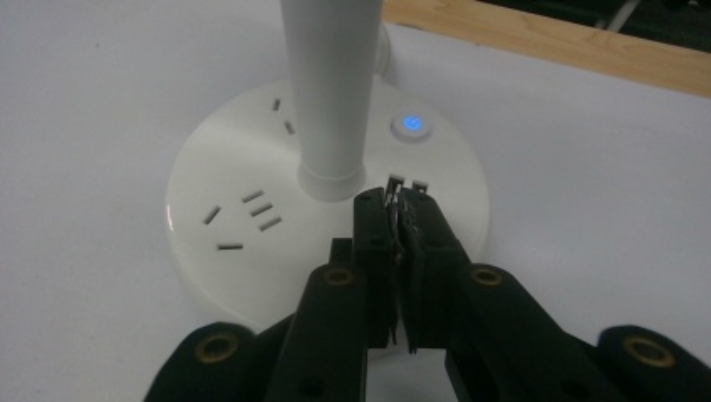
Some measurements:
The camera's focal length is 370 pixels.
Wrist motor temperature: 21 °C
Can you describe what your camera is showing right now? A black gripper is held over a round white base with socket slots, a glowing power button and an upright white post, all on a pale surface with a strip of wood behind it.
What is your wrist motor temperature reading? 21 °C
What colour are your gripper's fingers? Black
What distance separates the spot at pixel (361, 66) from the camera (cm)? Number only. 8.0
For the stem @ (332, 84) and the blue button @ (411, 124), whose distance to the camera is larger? blue button
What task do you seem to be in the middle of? I seem to be reaching my gripper toward the slots on a round base with power sockets, perhaps to plug something in or unplug it.
